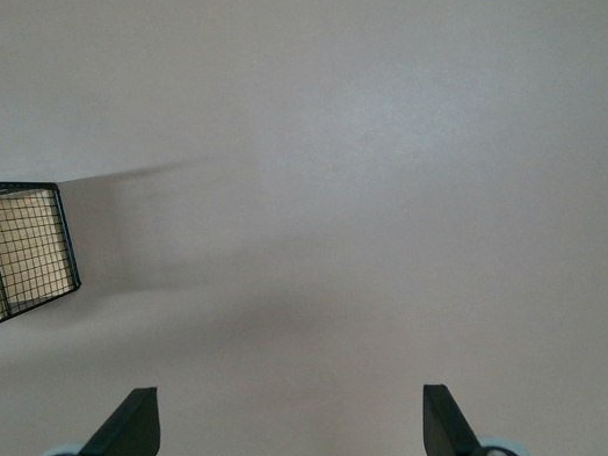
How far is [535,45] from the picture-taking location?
59.1 cm

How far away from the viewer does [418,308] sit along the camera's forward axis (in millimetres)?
644

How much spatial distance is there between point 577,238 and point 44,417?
84.2 centimetres

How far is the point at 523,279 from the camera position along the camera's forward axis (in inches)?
24.75

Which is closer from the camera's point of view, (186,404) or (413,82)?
(413,82)

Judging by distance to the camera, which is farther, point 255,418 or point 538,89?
point 255,418

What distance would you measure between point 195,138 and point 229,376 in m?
0.353

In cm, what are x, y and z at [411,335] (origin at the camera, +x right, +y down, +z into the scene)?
(15.7, 15.8, 65.0)

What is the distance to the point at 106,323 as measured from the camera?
2.234ft

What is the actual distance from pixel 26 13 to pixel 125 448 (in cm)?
71.0

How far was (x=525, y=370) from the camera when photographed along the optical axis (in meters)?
0.644

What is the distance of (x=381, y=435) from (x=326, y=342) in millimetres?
168

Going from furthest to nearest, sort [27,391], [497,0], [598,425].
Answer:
[27,391] → [598,425] → [497,0]

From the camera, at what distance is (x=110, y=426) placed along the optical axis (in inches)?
4.88

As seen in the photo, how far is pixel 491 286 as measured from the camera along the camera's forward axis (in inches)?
24.92

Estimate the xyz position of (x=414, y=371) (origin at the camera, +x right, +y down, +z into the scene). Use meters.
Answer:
(0.164, 0.213, 0.656)

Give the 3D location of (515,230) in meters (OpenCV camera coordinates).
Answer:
(0.299, 0.003, 0.621)

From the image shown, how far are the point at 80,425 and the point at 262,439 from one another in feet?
0.934

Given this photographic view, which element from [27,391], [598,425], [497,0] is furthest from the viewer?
[27,391]

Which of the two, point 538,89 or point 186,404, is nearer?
point 538,89

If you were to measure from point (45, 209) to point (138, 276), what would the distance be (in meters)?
0.155

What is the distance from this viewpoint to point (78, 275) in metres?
0.674

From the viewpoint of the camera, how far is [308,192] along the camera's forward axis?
25.04 inches
